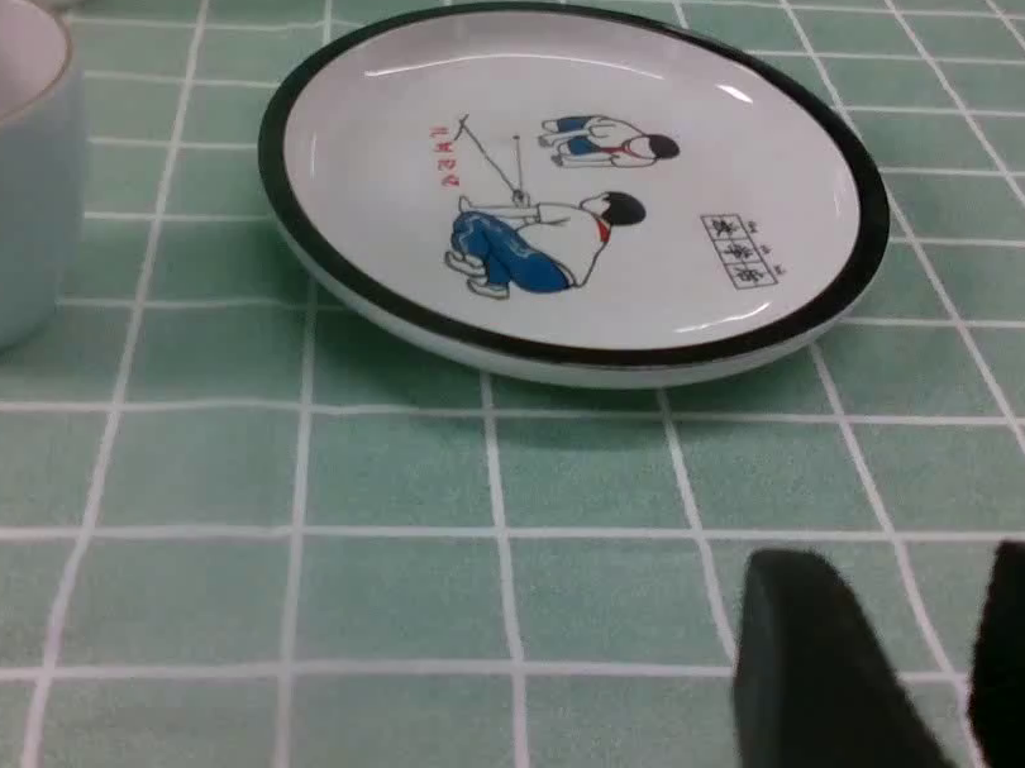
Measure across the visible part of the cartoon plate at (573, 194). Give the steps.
Actual size: about 18.7 cm
Opposite edges: (260, 157), (887, 235)
Size in the image = sqrt((887 - 260)^2 + (235 - 157)^2) = 632 px
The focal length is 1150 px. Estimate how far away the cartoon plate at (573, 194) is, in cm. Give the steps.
Distance = focal length * actual size / size in the image = 1150 * 18.7 / 632 = 34.0 cm
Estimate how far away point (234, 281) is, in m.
0.331
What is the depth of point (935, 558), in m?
0.283
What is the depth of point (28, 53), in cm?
29.2
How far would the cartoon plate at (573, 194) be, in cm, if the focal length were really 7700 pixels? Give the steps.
Distance = focal length * actual size / size in the image = 7700 * 18.7 / 632 = 227.8 cm
